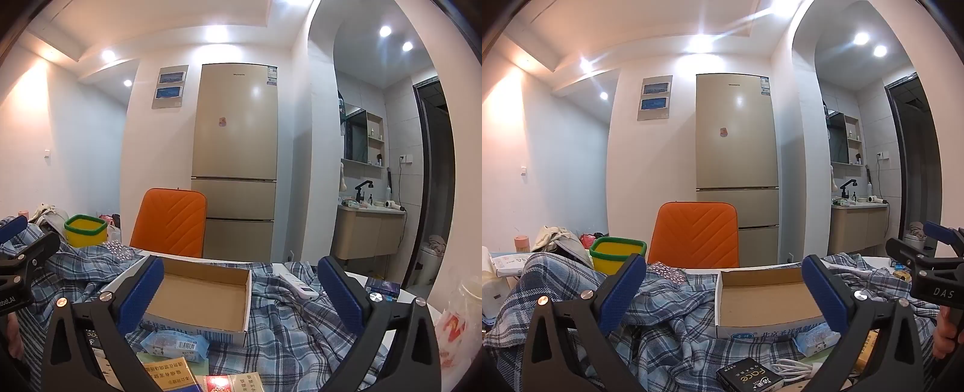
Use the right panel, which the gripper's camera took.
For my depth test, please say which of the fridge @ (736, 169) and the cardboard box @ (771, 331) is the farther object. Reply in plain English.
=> I think the fridge.
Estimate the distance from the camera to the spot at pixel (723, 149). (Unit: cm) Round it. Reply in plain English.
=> Roughly 110 centimeters.
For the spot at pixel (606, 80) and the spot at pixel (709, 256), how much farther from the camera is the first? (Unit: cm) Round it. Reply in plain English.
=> 98 centimeters behind.
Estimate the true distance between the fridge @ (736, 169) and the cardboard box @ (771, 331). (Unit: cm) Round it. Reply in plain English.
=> The distance is about 99 centimeters.
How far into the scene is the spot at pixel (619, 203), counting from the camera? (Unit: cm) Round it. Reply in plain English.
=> I'd say 156 centimeters.
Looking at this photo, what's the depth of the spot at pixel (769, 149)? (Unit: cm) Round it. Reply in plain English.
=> The depth is 113 centimeters.
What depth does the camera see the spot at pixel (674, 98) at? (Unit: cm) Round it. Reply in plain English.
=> 154 centimeters, roughly.
